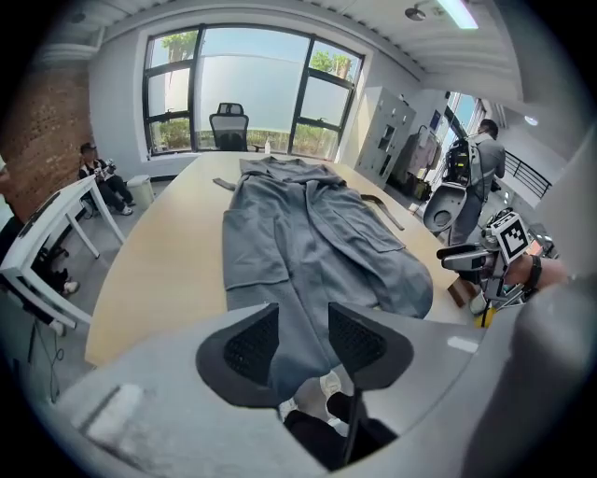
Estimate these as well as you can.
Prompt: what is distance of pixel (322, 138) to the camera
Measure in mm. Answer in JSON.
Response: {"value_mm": 2288}

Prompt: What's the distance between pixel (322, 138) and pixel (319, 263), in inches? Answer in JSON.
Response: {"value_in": 109.2}

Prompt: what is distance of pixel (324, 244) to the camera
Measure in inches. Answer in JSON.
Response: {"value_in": 12.0}

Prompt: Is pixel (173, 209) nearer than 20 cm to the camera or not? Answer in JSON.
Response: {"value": false}

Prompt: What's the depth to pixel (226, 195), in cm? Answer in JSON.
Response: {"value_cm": 37.5}

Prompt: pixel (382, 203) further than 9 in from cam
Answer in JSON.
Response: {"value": true}

